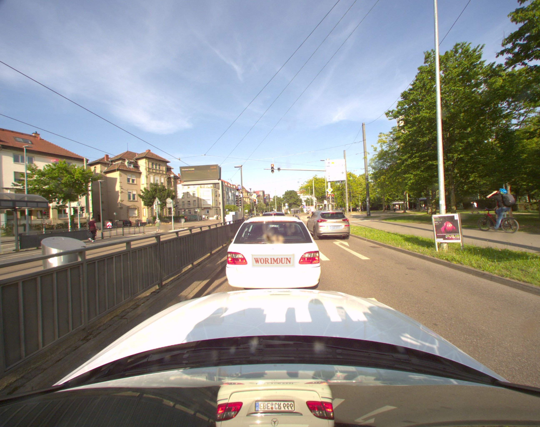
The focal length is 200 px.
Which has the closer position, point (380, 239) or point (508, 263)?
point (508, 263)

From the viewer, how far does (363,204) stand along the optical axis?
79.0 m

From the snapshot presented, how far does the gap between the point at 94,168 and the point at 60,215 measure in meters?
16.5

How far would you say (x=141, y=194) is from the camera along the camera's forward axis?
47.6 m

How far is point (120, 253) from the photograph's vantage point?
9.14 ft

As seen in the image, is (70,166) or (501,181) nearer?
(501,181)

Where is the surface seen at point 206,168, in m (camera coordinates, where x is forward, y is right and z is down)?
(8.58, -2.87, -1.85)

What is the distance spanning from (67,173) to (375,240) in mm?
39029

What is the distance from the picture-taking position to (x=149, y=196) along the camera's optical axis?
132ft

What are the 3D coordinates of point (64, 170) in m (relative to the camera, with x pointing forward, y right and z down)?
(27.54, -28.49, -5.64)

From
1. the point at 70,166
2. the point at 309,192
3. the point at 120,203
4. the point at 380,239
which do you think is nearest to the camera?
the point at 380,239

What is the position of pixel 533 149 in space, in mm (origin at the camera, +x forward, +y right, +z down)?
(9970, 12794, -3064)

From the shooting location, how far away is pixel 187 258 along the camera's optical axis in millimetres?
4814

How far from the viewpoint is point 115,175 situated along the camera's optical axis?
44.3 meters

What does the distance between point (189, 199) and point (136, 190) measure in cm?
2982

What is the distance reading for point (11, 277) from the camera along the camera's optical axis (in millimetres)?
5958

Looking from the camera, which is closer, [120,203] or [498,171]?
[498,171]

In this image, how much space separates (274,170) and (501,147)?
1480 cm

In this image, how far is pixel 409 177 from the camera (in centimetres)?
1635

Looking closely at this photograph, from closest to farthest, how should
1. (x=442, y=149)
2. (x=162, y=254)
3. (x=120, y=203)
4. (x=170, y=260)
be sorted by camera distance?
1. (x=162, y=254)
2. (x=170, y=260)
3. (x=442, y=149)
4. (x=120, y=203)

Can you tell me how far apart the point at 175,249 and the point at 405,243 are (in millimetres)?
8175

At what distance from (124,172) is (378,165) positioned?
50.3 meters

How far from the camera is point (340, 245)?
910 centimetres
